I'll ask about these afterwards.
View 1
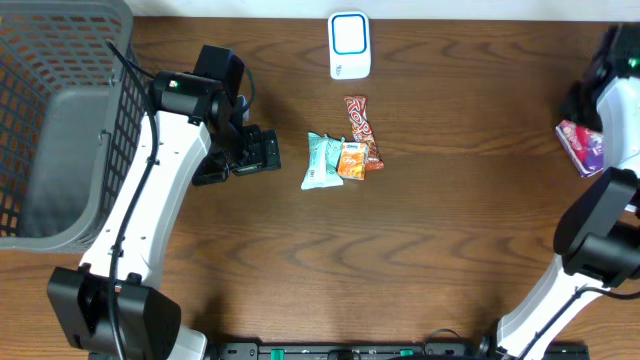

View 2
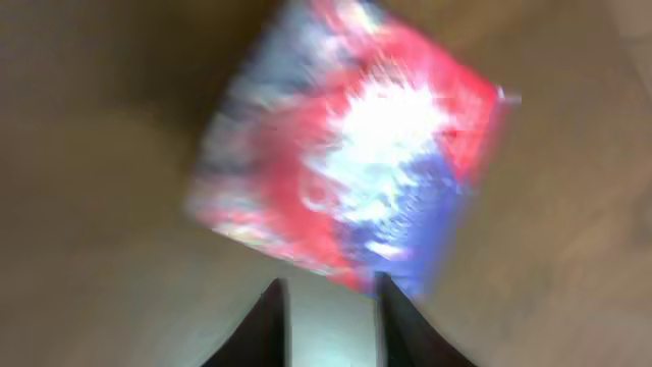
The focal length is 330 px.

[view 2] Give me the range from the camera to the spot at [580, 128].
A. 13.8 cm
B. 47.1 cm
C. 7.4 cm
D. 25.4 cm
D.
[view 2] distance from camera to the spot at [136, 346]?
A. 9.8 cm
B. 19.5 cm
B.
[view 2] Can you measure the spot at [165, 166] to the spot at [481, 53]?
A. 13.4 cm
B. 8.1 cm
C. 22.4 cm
C.
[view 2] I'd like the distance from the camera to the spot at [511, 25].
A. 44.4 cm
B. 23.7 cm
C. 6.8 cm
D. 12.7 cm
B.
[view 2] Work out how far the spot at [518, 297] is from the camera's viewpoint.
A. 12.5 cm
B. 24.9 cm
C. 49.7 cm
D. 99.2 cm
B.
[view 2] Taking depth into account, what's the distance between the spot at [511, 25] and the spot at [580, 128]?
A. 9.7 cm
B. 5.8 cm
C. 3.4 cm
A.
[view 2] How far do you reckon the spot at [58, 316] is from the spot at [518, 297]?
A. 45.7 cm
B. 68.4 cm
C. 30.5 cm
C.
